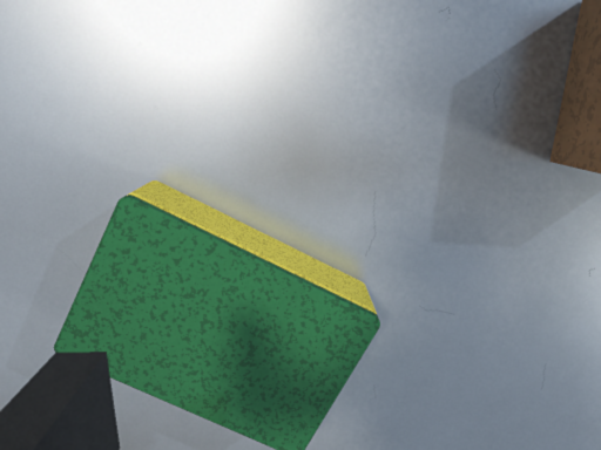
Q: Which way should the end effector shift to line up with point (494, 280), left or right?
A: Right
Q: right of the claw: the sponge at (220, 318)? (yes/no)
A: No
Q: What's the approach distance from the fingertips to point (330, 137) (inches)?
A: About 4.8 in
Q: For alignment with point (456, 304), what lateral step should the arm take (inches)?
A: Right: 2.3 in
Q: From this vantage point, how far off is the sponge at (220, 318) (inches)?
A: About 6.9 in
